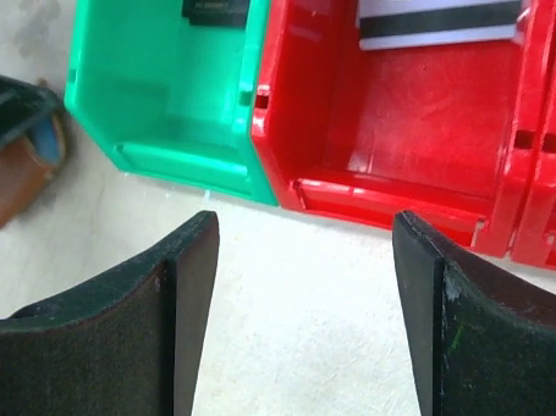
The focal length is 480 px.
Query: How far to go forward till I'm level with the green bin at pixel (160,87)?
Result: 16.4cm
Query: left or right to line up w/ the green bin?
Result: left
